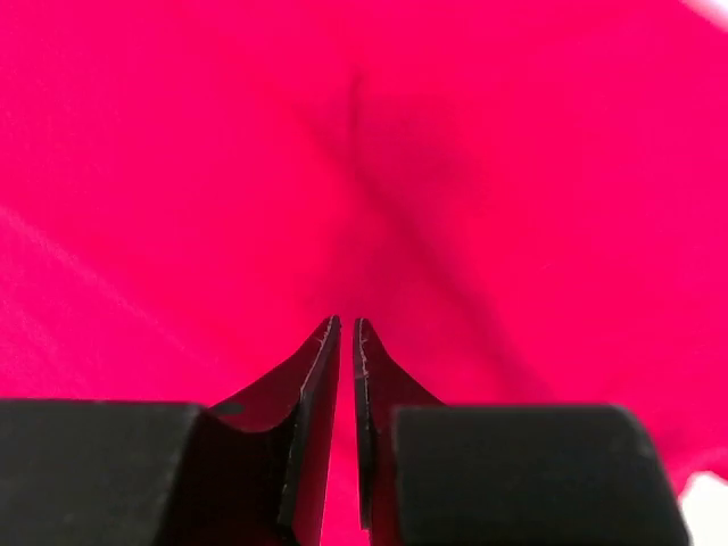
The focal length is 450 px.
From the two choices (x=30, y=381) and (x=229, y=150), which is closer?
(x=229, y=150)

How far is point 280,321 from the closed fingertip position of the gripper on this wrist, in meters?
0.05

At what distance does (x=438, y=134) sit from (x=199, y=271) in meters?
0.12

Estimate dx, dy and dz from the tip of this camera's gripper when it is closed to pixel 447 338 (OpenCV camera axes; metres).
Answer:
(0.041, 0.008, 0.036)

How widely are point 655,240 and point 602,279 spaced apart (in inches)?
0.90

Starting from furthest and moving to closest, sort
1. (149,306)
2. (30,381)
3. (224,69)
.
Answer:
(30,381) > (149,306) > (224,69)

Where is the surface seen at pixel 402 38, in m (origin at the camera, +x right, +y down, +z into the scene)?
(0.014, -0.087, 0.158)

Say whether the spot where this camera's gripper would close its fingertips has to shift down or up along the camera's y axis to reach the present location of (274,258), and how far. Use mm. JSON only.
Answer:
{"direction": "up", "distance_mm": 25}

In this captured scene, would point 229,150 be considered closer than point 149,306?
Yes

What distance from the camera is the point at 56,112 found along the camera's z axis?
186 mm

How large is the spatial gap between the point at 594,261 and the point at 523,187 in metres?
0.04

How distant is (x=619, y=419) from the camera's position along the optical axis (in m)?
0.03

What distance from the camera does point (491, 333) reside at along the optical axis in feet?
0.60

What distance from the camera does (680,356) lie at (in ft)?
0.57

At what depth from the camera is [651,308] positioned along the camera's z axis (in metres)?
0.17

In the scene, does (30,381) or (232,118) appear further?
(30,381)

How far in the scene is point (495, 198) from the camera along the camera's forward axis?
0.17 metres

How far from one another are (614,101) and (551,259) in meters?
0.06

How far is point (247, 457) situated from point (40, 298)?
21.9cm

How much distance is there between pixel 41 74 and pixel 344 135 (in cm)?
13.0

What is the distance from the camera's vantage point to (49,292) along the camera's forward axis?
208 mm

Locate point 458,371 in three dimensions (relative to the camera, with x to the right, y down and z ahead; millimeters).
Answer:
(40, 39, 189)

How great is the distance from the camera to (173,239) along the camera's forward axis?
0.631ft

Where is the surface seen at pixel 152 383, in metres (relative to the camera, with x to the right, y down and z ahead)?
(-0.102, 0.050, 0.213)

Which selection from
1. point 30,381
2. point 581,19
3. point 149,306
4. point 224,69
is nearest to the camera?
point 581,19

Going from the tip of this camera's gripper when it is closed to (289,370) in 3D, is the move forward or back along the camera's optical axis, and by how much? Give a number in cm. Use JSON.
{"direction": "back", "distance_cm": 5.3}

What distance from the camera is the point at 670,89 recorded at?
0.493 feet
